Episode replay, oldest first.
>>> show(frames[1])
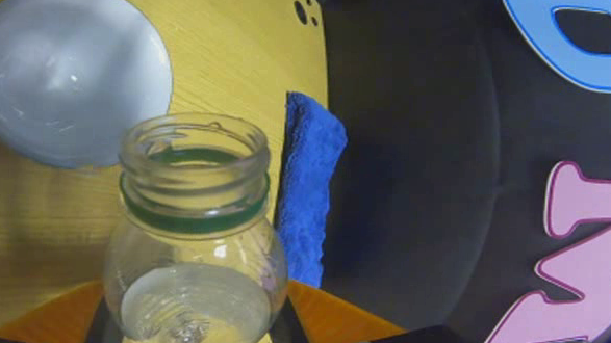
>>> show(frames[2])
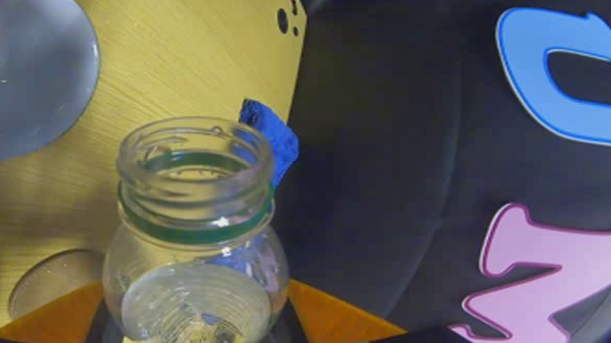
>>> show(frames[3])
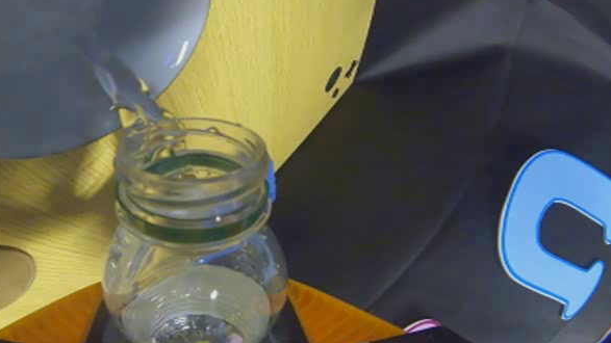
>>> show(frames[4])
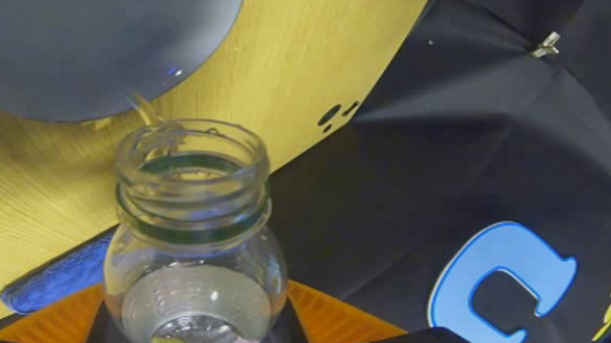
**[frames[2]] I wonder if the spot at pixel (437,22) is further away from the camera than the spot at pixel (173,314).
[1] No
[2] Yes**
[2]

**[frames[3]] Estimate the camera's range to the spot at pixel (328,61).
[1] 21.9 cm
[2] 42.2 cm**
[2]

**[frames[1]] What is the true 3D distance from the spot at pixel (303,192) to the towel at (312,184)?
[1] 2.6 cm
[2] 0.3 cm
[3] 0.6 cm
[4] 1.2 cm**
[1]

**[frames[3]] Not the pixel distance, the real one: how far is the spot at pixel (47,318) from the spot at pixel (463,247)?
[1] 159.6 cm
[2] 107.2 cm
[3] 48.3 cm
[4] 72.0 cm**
[3]

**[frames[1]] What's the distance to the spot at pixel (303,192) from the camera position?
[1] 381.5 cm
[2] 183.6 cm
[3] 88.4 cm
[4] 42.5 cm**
[4]

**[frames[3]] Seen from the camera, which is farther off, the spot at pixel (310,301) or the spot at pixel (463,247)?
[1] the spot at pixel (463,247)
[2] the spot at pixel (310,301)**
[1]

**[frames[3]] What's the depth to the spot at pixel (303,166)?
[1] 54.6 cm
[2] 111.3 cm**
[1]

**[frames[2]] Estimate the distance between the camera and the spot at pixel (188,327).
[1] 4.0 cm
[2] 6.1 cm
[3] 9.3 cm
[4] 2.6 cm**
[3]

